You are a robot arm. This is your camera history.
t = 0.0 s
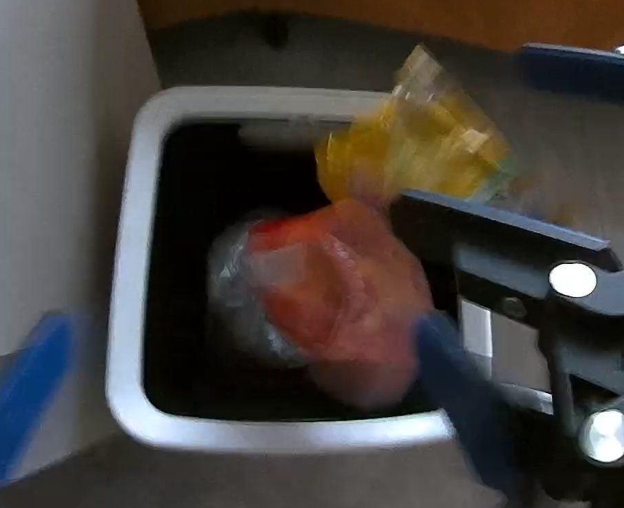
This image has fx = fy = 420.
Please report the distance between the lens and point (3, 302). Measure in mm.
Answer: about 140 mm
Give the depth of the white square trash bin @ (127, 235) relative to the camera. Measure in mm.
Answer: about 210 mm
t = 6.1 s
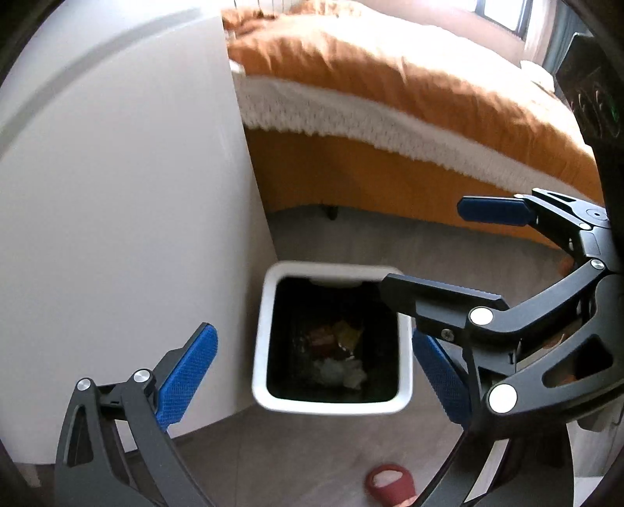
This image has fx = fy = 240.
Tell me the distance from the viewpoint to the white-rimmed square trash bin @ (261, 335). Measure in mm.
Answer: about 301 mm
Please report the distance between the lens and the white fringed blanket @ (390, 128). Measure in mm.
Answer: about 337 mm
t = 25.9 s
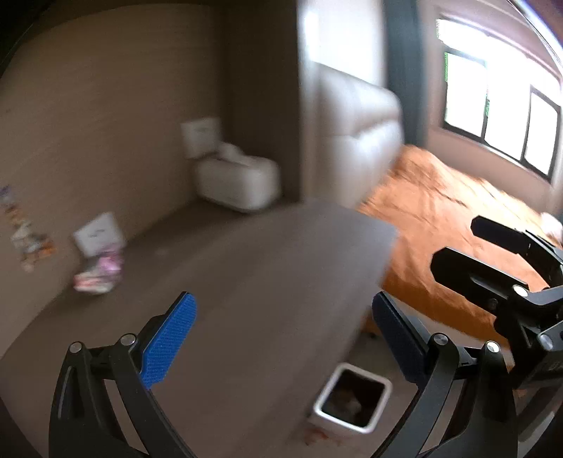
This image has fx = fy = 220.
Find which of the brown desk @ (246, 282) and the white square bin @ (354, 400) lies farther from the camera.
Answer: the white square bin
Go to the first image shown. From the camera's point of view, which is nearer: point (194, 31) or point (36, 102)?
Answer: point (36, 102)
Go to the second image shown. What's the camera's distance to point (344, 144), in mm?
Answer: about 385 mm
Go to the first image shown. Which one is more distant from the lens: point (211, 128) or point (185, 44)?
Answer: point (185, 44)
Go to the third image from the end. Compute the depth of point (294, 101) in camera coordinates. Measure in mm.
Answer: about 247 mm
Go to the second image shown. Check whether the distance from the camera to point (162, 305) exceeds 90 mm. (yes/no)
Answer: yes
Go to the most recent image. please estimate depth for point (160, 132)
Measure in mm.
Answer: about 351 mm
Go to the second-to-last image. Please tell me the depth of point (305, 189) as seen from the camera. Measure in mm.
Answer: about 540 mm
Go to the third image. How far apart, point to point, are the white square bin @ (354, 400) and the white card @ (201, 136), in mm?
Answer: about 1000 mm
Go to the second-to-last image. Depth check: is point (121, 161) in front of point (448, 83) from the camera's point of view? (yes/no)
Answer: yes
